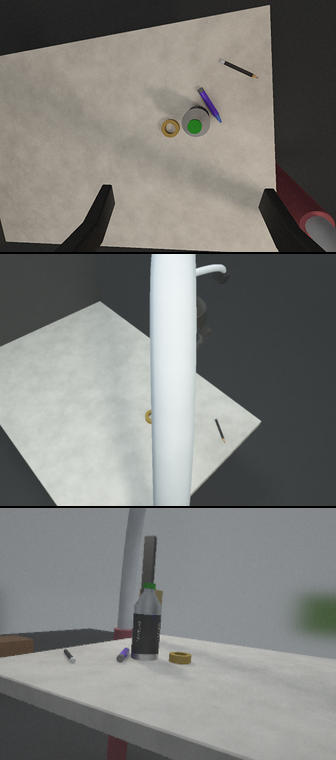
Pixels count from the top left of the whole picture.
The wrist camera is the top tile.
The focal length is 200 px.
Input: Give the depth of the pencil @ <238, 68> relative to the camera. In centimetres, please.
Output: roughly 53.5 centimetres
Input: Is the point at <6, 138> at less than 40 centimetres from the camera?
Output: no
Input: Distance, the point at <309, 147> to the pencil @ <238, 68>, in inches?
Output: roughly 37.2 inches
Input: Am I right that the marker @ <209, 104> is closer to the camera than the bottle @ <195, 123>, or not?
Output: no
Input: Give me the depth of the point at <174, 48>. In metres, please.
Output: roughly 0.566 metres
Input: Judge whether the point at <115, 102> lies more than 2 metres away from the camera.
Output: no
